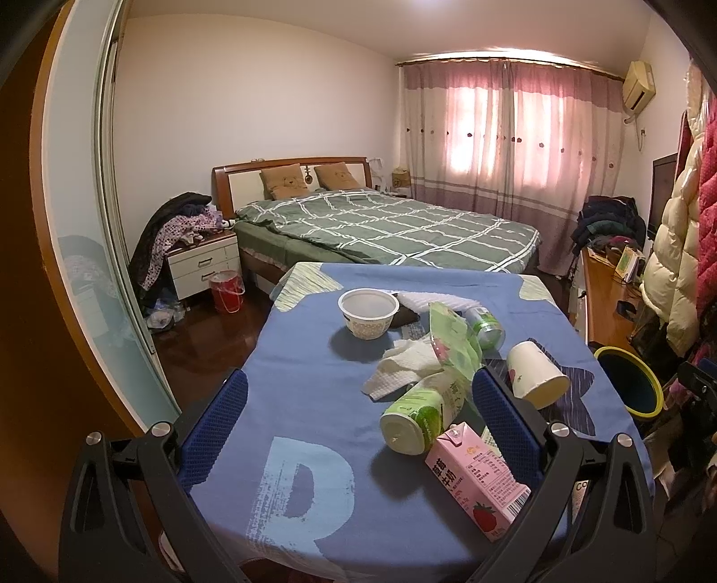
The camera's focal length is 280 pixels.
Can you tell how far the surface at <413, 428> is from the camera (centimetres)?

22.6 centimetres

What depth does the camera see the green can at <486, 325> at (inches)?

15.2 inches

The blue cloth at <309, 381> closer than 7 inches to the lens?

nope

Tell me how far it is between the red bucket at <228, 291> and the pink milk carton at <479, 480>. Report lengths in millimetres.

1953 millimetres

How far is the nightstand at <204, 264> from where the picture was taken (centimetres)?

183.2 centimetres

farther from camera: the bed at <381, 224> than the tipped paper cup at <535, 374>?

yep

